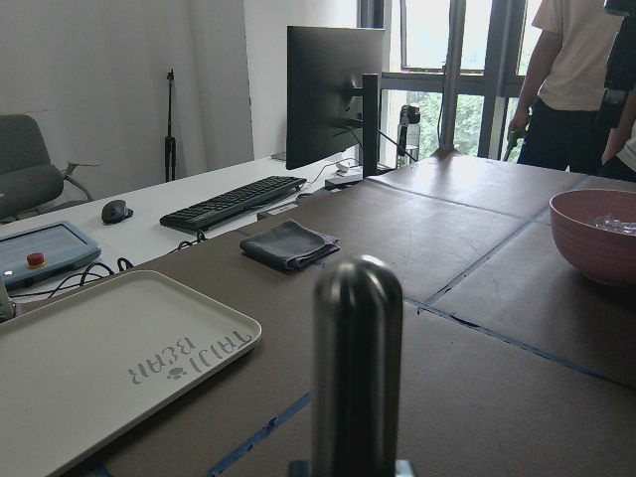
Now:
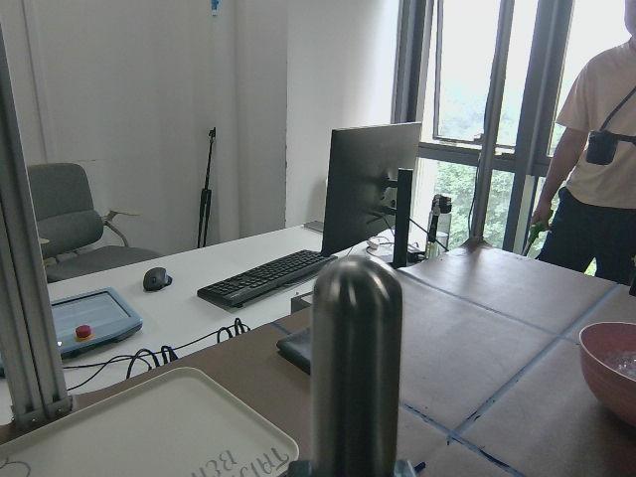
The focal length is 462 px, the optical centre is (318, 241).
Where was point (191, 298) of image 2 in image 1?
[153, 227]
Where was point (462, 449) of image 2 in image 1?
[432, 317]
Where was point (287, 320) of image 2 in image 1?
[252, 226]
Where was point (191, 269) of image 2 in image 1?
[153, 202]
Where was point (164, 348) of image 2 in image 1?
[120, 260]
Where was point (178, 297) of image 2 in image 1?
[139, 227]
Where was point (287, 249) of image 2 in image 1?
[254, 177]
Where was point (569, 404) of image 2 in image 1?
[542, 273]
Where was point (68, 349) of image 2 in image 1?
[19, 277]
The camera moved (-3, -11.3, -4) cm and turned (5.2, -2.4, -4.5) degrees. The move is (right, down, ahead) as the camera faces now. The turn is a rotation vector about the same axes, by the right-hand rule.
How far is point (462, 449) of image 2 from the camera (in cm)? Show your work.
Match in image 1: (432, 317)
Lens distortion: small
With the camera's turn undone = (432, 317) rotated by (-5.2, 2.4, 4.5) degrees = (447, 372)
Shift in y = 372 - 449 = -77 px
Pixels from centre = 372 - 241 = 131 px
Depth = (focal length * move down - pixels from centre * move ahead) / shift = (462 * (-11.3) - 131 * (-4)) / (-77) = (-5220.6 - (-524)) / (-77) = -4696.6 / (-77) = 61.0 cm
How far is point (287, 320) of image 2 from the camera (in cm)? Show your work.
Match in image 1: (252, 226)
Lens distortion: small
With the camera's turn undone = (252, 226) rotated by (-5.2, 2.4, 4.5) degrees = (271, 264)
Shift in y = 264 - 320 = -56 px
Pixels from centre = 264 - 241 = 23 px
Depth = (focal length * move down - pixels from centre * move ahead) / shift = (462 * (-11.3) - 23 * (-4)) / (-56) = (-5220.6 - (-92)) / (-56) = -5128.6 / (-56) = 91.6 cm
